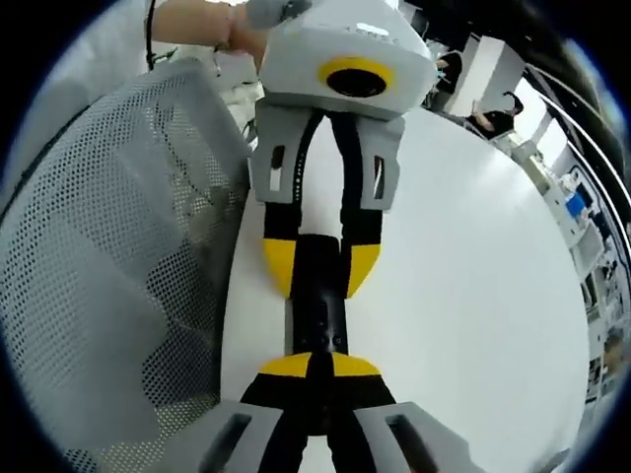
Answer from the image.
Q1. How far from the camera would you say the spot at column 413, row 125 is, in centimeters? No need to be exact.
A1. From where the picture was taken, the spot at column 413, row 125 is about 40 cm away.

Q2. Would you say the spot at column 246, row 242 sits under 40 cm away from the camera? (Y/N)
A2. Y

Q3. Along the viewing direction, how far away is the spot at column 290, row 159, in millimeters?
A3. In this image, the depth of the spot at column 290, row 159 is roughly 112 mm.

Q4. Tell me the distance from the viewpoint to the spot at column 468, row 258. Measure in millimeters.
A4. From where the picture was taken, the spot at column 468, row 258 is about 207 mm away.

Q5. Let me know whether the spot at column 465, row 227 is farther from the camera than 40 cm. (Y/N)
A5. N

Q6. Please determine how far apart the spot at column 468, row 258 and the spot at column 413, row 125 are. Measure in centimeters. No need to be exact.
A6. The 3D distance between the spot at column 468, row 258 and the spot at column 413, row 125 comes to 38 cm.

